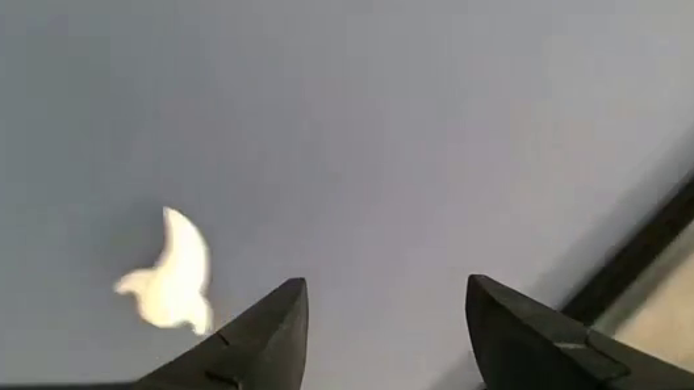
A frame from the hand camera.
Input: how far is the ghost near (x=172, y=275) away from the gripper tips
(Unit: metres) Return JSON.
Output: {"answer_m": 0.062}
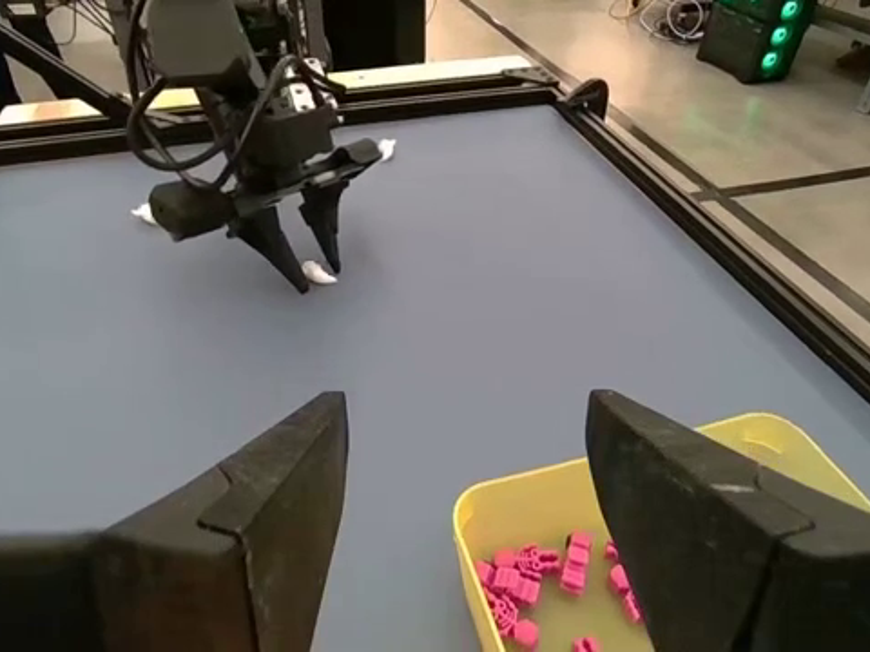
Input: how far is the yellow tray near (x=542, y=513) away from the gripper tips
(Unit: metres) Return JSON.
Output: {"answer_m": 0.212}
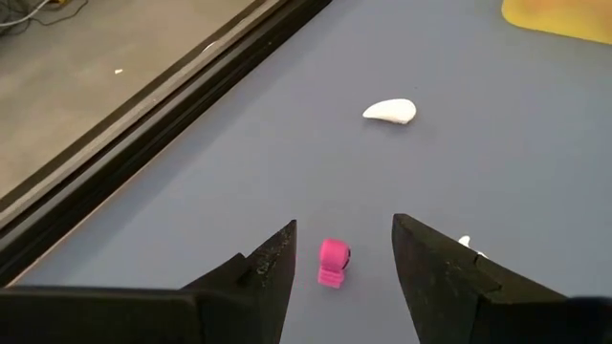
Input: how far is the white ghost near (x=391, y=111) away from the gripper tips
(Unit: metres) Return JSON.
Output: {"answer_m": 0.106}
